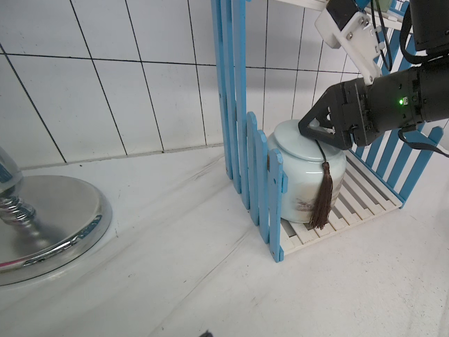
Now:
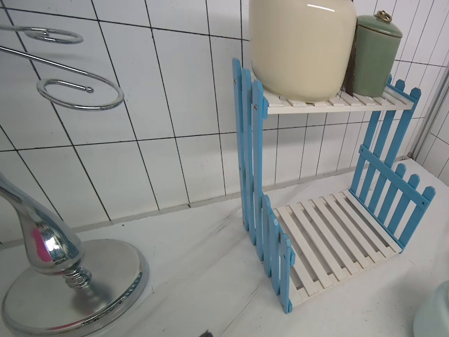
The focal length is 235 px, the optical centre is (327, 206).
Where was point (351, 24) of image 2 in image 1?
out of view
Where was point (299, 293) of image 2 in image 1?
[292, 241]
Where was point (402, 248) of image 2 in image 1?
[402, 203]
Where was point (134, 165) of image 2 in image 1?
[91, 92]
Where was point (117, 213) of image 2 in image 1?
[74, 154]
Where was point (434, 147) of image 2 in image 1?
hidden
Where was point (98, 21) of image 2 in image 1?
out of view
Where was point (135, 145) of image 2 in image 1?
[90, 65]
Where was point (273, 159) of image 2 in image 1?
[260, 108]
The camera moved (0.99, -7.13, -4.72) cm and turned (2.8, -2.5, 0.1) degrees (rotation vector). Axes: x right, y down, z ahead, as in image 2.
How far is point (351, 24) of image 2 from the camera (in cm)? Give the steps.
Same point in image 1: out of view, so can't triangulate
Estimated depth ≈ 26.0 cm
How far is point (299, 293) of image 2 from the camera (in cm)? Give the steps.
Same point in image 1: (292, 241)
Lens distortion: small, but non-square pixels can throw off triangulation
Estimated depth ≈ 39.6 cm
